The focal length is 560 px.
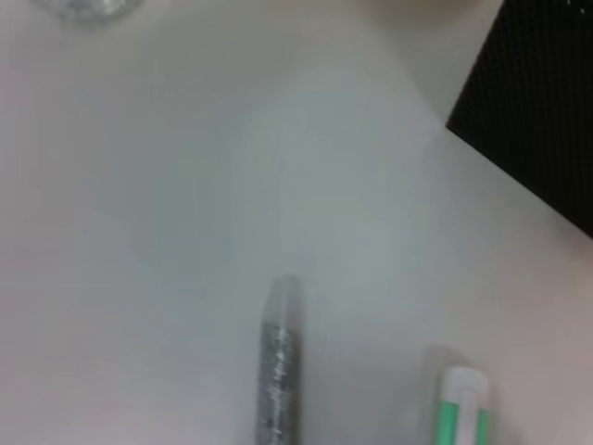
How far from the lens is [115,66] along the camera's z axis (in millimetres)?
225

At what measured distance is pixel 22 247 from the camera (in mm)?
206

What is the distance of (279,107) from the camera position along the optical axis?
0.22 m

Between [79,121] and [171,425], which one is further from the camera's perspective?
[79,121]

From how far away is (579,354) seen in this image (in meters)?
0.19

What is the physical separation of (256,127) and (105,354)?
9.8 centimetres

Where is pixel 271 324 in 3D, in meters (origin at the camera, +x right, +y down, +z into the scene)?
(-0.011, 0.035, 0.194)

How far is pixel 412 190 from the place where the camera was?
8.12 inches

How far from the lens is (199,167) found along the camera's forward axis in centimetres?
21.2

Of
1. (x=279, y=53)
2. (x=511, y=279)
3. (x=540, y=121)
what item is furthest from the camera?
(x=279, y=53)

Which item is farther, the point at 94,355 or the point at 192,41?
the point at 192,41

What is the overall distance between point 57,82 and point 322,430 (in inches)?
6.53

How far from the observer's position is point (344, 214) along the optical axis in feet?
0.67

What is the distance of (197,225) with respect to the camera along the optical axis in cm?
20.6

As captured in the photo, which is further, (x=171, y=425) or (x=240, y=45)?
(x=240, y=45)

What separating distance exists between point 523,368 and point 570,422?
0.02m

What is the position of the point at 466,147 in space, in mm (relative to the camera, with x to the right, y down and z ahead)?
(61, -28, 210)

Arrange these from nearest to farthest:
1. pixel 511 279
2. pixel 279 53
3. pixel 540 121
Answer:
pixel 540 121, pixel 511 279, pixel 279 53

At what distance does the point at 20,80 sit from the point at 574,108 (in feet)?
0.66

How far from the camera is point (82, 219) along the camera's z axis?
0.682 ft

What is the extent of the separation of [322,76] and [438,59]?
0.150ft

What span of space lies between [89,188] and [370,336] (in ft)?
0.38

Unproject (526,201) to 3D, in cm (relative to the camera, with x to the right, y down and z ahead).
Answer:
(8.1, -0.8, 20.4)
